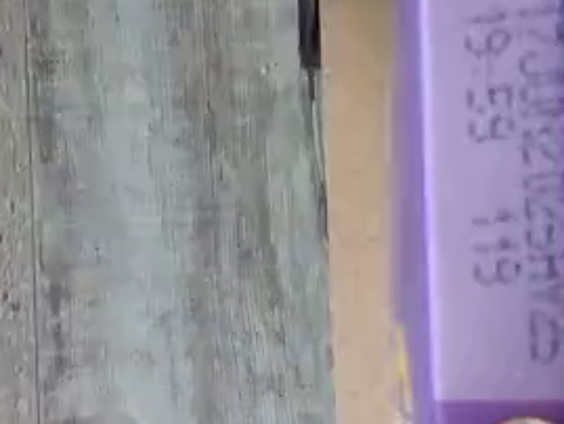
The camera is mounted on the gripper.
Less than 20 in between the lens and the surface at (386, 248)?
yes
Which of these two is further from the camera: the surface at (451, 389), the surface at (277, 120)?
the surface at (277, 120)
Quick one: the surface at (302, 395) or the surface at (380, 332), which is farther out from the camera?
the surface at (302, 395)
